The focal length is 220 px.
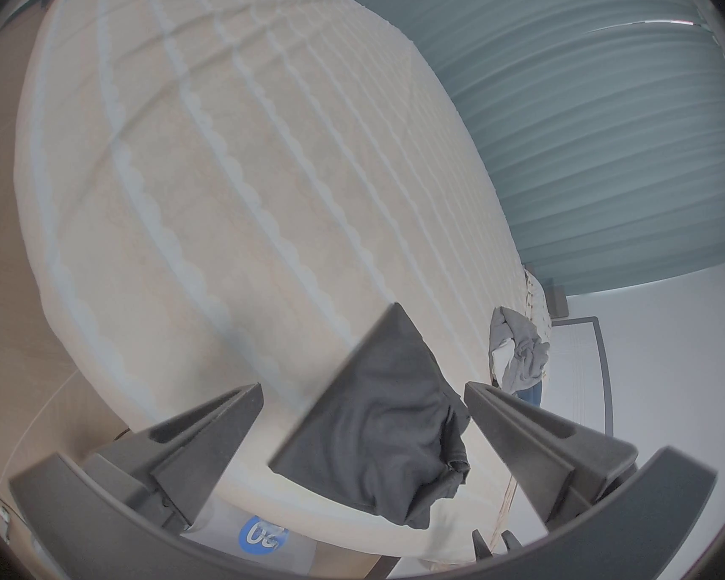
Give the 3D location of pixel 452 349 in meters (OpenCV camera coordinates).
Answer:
(0.154, 0.103, 0.358)

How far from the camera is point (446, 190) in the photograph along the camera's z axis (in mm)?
459

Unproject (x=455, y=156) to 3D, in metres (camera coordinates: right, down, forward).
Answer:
(0.293, -0.414, 0.587)

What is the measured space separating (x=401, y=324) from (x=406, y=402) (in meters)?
0.094

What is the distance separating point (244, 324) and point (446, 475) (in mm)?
337

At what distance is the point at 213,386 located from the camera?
4.99 inches

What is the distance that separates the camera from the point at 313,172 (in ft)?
0.689

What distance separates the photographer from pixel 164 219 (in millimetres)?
116

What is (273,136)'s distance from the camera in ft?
0.594

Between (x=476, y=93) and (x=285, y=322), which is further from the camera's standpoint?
(x=476, y=93)

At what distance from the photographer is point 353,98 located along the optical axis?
0.278 metres

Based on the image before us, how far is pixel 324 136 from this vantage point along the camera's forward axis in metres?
0.227

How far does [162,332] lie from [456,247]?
0.474 m

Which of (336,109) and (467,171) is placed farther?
(467,171)

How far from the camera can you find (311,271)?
195 mm

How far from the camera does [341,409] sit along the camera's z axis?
0.598ft

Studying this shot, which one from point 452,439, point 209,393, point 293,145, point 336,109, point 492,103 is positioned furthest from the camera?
point 492,103

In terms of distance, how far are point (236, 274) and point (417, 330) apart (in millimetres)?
232

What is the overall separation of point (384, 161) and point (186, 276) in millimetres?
300

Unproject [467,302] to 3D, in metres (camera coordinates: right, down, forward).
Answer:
(0.220, 0.028, 0.433)

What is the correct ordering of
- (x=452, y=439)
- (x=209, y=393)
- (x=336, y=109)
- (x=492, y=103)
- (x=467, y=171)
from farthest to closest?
(x=492, y=103), (x=467, y=171), (x=452, y=439), (x=336, y=109), (x=209, y=393)

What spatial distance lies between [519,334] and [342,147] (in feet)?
1.992

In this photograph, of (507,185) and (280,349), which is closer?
(280,349)
